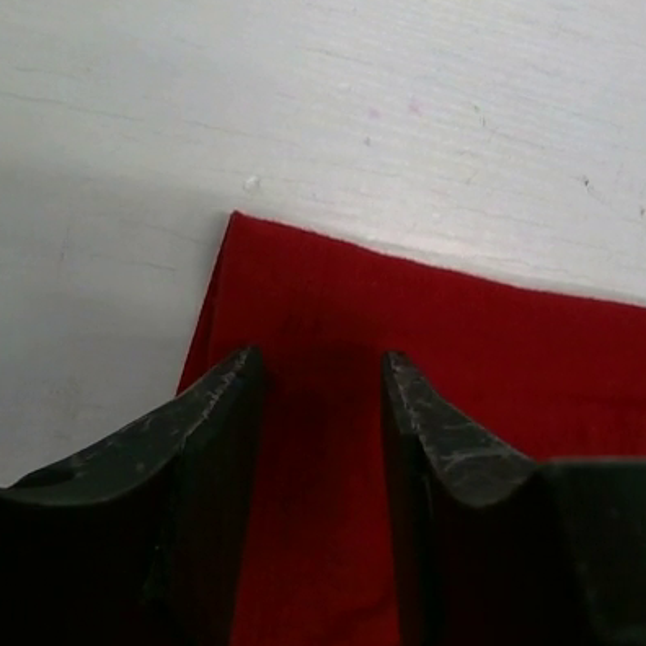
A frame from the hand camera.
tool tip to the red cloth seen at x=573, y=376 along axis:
12 mm
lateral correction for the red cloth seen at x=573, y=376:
right: 69 mm
